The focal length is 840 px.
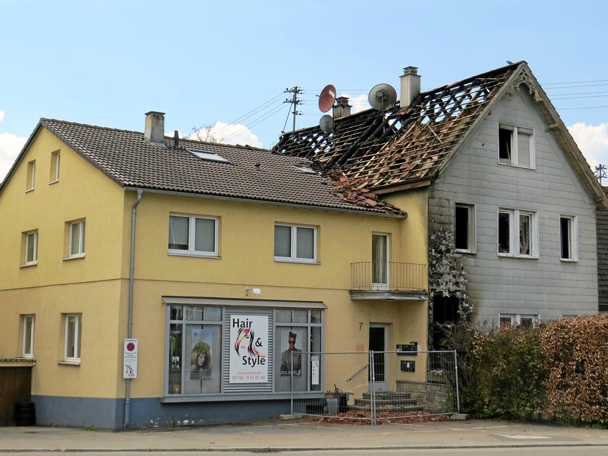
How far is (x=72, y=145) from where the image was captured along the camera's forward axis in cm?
2319

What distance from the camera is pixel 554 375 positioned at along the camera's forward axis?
777 inches

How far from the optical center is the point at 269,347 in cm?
2219

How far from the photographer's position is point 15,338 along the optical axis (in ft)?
84.5

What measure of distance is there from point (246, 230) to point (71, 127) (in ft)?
22.9

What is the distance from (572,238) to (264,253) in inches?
433

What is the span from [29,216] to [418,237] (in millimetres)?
12071

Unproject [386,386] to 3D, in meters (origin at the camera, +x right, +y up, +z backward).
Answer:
(2.38, -4.55, -24.28)

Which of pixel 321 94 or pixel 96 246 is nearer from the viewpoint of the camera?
pixel 96 246

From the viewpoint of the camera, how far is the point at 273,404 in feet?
72.9

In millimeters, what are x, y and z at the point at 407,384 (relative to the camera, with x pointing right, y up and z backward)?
(2900, -4393, -23734)

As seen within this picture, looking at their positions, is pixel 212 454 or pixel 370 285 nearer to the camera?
pixel 212 454

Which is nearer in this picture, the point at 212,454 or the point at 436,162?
the point at 212,454

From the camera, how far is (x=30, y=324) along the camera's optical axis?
83.7 ft

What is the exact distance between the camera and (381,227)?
977 inches

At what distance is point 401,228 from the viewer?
82.5 feet

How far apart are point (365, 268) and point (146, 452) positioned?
10424 millimetres

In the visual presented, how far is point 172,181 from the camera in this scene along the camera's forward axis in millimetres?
21576

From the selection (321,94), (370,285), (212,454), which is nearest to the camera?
(212,454)

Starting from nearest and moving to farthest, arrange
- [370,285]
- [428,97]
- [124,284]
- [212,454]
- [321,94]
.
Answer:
1. [212,454]
2. [124,284]
3. [370,285]
4. [428,97]
5. [321,94]

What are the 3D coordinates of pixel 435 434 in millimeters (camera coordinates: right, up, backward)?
(2855, -4479, -18359)

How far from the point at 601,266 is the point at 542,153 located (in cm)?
673

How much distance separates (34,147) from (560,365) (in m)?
17.1
